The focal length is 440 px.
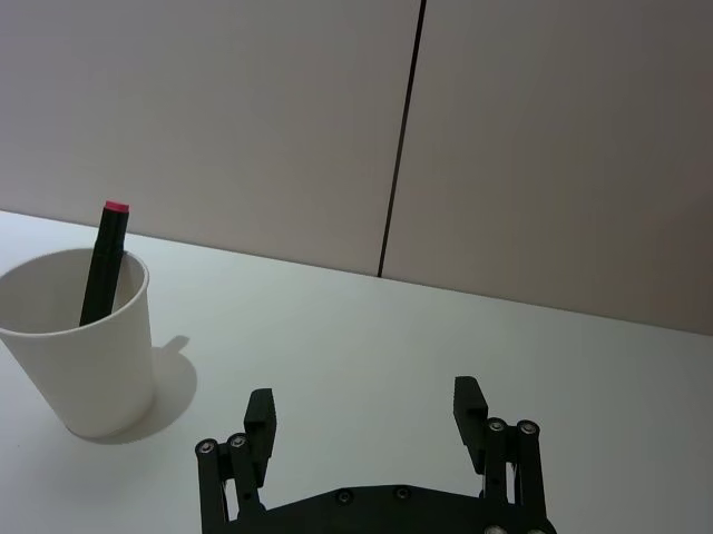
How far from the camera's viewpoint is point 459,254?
1.504 ft

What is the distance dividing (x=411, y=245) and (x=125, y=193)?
31.9 cm

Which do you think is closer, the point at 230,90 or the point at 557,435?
the point at 557,435

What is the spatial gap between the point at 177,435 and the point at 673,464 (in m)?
0.388

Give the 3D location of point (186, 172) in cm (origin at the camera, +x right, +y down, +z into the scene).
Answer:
(-17.5, -9.9, 45.5)

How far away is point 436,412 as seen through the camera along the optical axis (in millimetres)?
363

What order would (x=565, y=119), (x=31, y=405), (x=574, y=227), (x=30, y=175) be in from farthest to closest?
(x=30, y=175) > (x=574, y=227) > (x=565, y=119) > (x=31, y=405)

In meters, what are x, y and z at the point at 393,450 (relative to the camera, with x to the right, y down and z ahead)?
(0.030, 0.139, 0.332)

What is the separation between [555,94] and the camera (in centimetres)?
35.7

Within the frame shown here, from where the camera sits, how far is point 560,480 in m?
0.328

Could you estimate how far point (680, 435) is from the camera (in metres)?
0.370

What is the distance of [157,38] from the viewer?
0.381 meters

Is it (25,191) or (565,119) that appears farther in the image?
(25,191)

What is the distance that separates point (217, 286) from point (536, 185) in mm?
328

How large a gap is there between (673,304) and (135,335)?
502 mm

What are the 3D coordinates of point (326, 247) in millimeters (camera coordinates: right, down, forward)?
(-30, -22, 480)

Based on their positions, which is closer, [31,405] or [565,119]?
[31,405]

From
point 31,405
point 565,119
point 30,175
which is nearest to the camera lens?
point 31,405

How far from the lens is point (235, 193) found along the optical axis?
460 mm

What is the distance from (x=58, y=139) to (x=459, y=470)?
0.500 m

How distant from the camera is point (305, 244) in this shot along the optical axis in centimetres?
48.3

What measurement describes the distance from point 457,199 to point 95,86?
36.4 cm

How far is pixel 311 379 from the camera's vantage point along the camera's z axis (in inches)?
14.74
